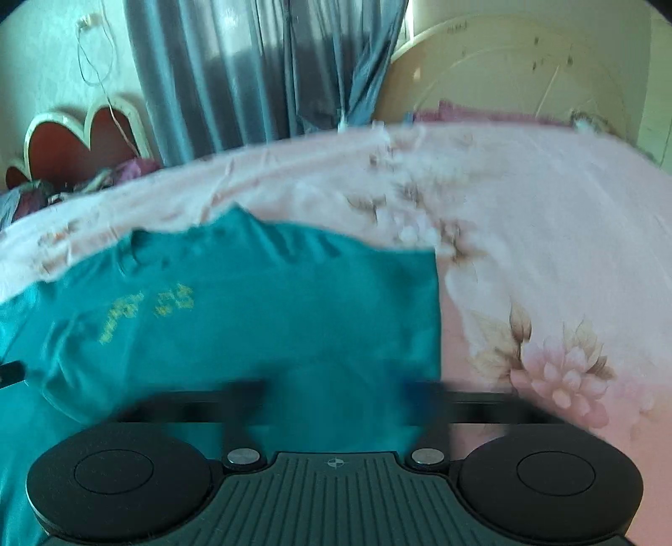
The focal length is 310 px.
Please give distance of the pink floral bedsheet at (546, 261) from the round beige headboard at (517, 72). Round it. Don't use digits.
One hundred sixty-three centimetres.
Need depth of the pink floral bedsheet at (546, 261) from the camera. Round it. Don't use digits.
Twenty-five centimetres.
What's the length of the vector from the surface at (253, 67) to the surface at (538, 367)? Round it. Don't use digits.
One hundred fifty-five centimetres.
